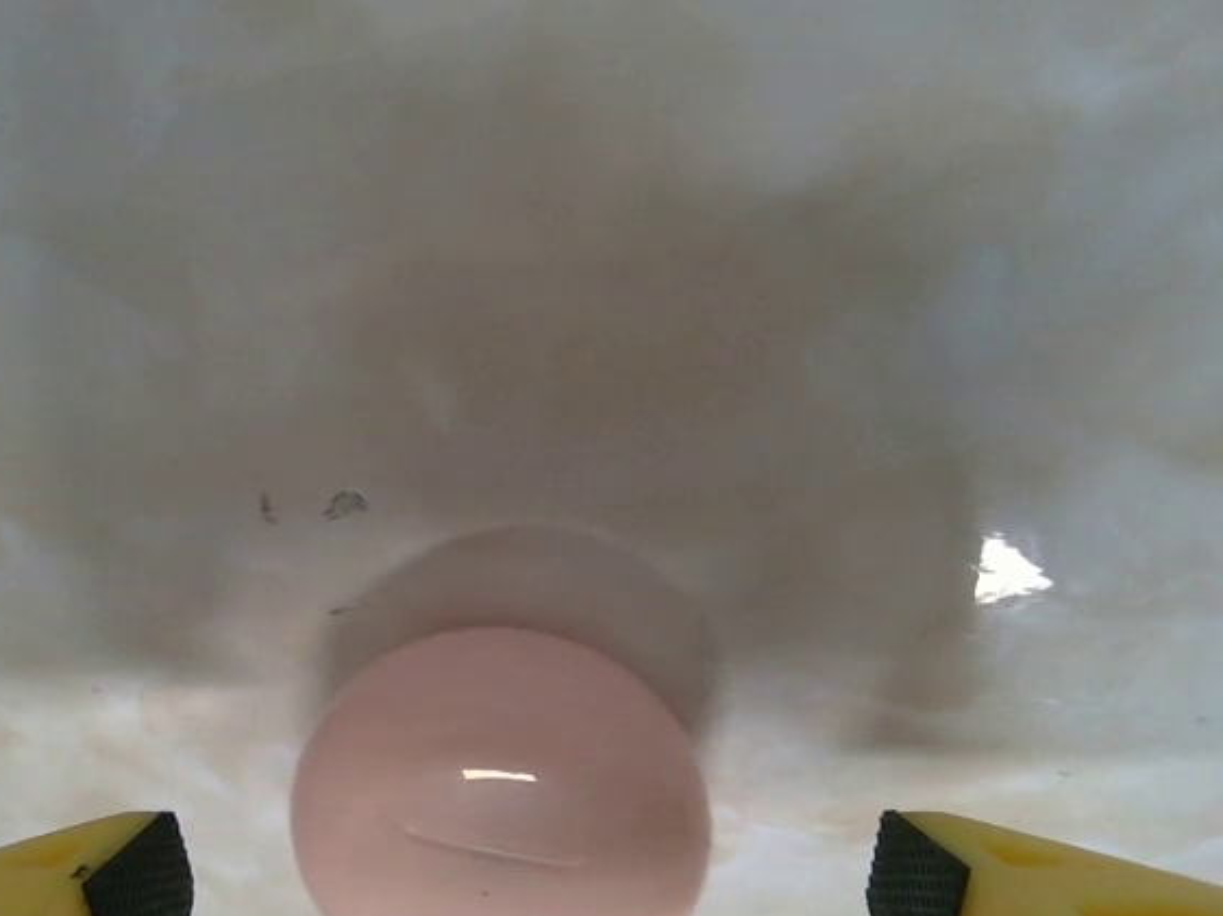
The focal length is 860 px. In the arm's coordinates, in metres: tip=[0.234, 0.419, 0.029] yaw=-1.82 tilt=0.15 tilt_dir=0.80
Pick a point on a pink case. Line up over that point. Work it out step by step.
Pink case: at (501, 817)
Where the gripper would land: (532, 854)
Error right in the picture ≈ -0.003 m
Error up in the picture ≈ 0.004 m
Picture right, in the arm's axes = (cos(yaw), sin(yaw)) = (cos(-1.82), sin(-1.82)) = (-0.247, -0.969)
Picture up, in the arm's axes = (-sin(yaw), cos(yaw)) = (0.969, -0.247)
Move = error right × picture right + error up × picture up = -0.003 × (-0.247, -0.969) + 0.004 × (0.969, -0.247) = (0.005, 0.002) m
New position = tip + move = (0.234, 0.419) + (0.005, 0.002) = (0.239, 0.421) m
Length of the move = √(0.005² + 0.002²) = 0.005 m
Lined up already (within 0.02 m)? 0.005 < 0.02, so yes
